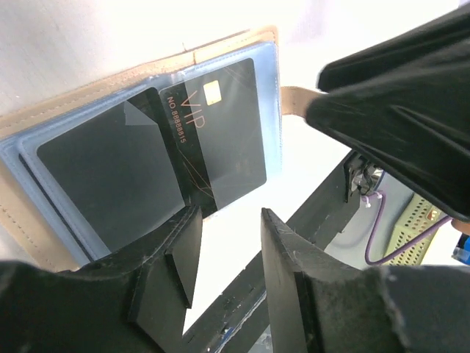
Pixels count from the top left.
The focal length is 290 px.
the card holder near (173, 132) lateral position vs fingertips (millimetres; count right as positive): -28
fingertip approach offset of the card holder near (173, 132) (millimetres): 26
